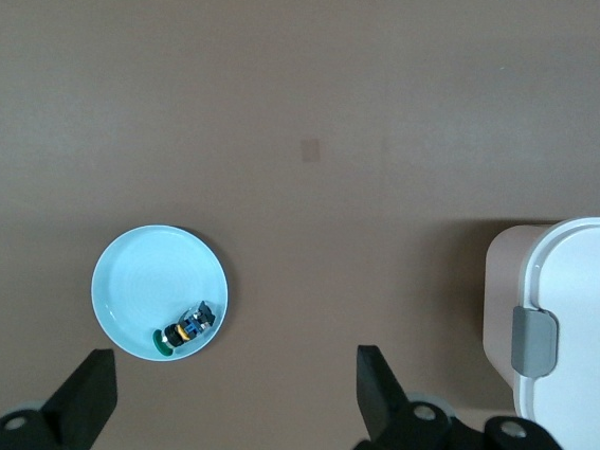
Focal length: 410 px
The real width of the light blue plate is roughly 0.18 metres.
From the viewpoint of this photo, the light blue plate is 0.56 metres away.
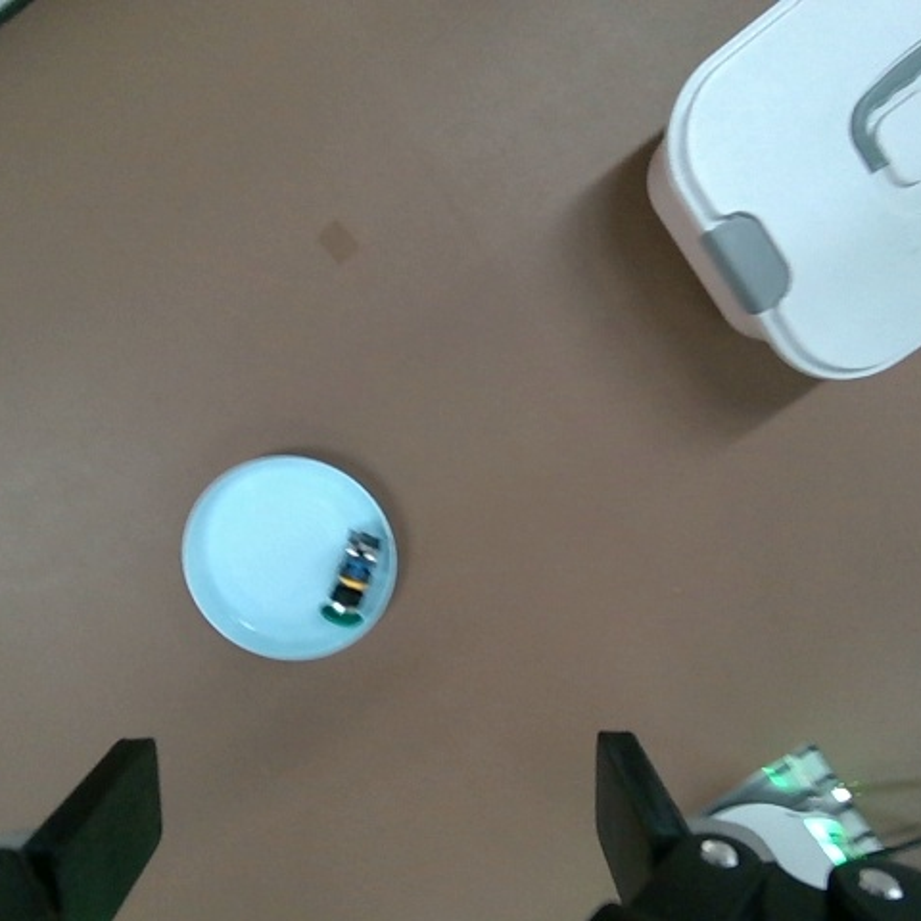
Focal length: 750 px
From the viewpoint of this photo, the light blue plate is 0.66 metres away.
